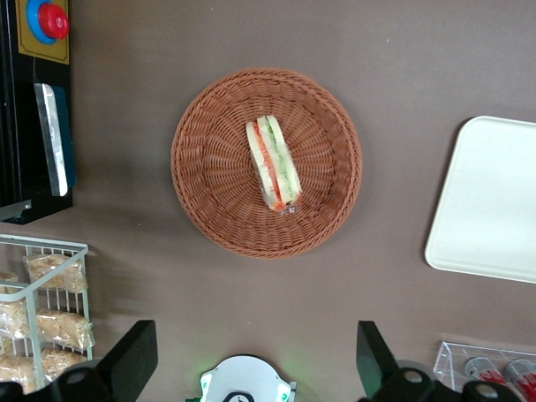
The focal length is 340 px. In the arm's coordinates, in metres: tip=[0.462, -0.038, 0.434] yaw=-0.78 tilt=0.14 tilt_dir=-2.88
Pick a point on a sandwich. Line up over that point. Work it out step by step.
Sandwich: at (277, 174)
Going straight down, the gripper lands at: (290, 190)
Offset right in the picture ≈ -0.018 m
Offset up in the picture ≈ 0.018 m
Picture right, in the arm's axes = (cos(yaw), sin(yaw)) = (cos(-0.78), sin(-0.78)) = (0.711, -0.703)
Picture up, in the arm's axes = (-sin(yaw), cos(yaw)) = (0.703, 0.711)
Move = offset right × picture right + offset up × picture up = -0.018 × (0.711, -0.703) + 0.018 × (0.703, 0.711) = (0.000, 0.025) m
New position = tip + move = (0.462, -0.038) + (0.000, 0.025) = (0.462, -0.013) m
Length of the move = √(0.000² + 0.025²) = 0.025 m
Already lined up (within 0.02 m)? 0.025 ≥ 0.02, so no
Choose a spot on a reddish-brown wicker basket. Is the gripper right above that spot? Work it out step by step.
Reddish-brown wicker basket: at (216, 185)
Going straight down, the gripper lands at: (290, 190)
Offset right in the picture ≈ -0.130 m
Offset up in the picture ≈ -0.015 m
Picture right, in the arm's axes = (cos(yaw), sin(yaw)) = (cos(-0.78), sin(-0.78)) = (0.711, -0.703)
Picture up, in the arm's axes = (-sin(yaw), cos(yaw)) = (0.703, 0.711)
Move = offset right × picture right + offset up × picture up = -0.130 × (0.711, -0.703) + (-0.015) × (0.703, 0.711) = (-0.103, 0.081) m
New position = tip + move = (0.462, -0.038) + (-0.103, 0.081) = (0.359, 0.043) m
Length of the move = √((-0.103)² + 0.081²) = 0.131 m
Lined up (within 0.02 m)? 0.131 ≥ 0.02, so no
